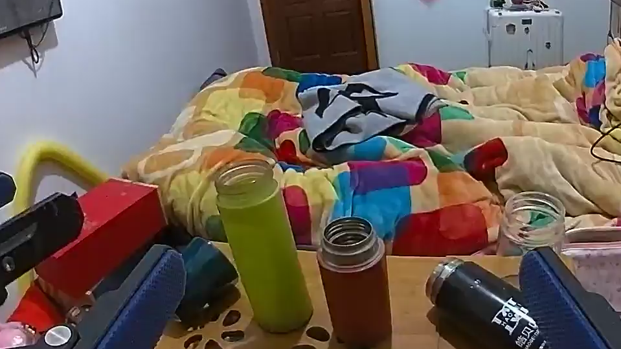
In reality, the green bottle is sixty millimetres wide.
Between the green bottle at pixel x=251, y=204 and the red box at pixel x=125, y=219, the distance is four hundred sixty-eight millimetres.
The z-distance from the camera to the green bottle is three hundred thirty-one millimetres.
